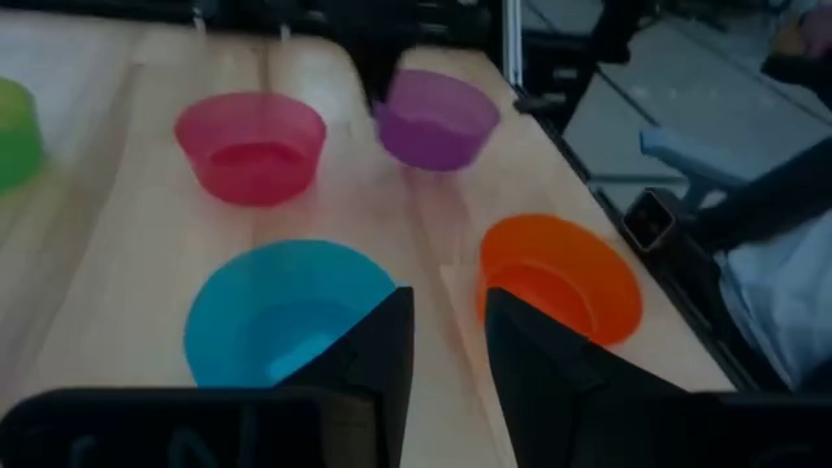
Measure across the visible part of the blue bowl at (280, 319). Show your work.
True span ≈ 11.3 cm
Edges: (190, 368), (353, 251)
Apparent span = √((353 - 190)² + (368 - 251)²) = 201 px
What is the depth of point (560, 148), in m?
0.503
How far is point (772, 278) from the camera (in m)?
0.634
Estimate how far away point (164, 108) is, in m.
0.408
